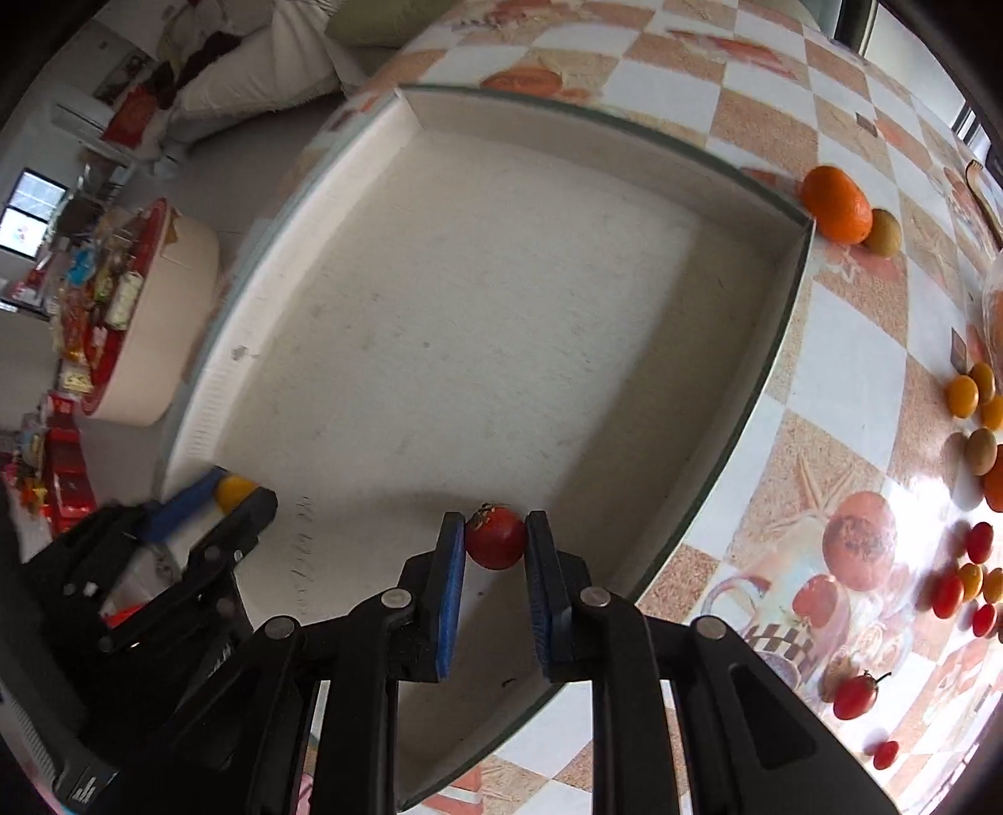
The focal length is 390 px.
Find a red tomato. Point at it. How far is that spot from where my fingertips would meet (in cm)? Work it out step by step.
Where the fingertips would meet: pixel (495, 534), depth ~ 12.9 cm
Red tomato: pixel (497, 538), depth ~ 11.4 cm
Forward = object depth - fingertip depth = 11.4 - 12.9 = -1.5 cm
Right of the fingertips ~ 0.0 cm
Down from the fingertips ~ -0.3 cm
Total distance = sqrt(forward**2 + right**2 + down**2) = sqrt((-1.5)**2 + 0.0**2 + (-0.3)**2) = 1.5 cm
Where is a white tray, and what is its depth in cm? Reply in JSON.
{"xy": [778, 314], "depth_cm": 9.9}
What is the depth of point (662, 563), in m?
0.094
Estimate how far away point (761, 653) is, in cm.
10.6
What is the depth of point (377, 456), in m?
0.150
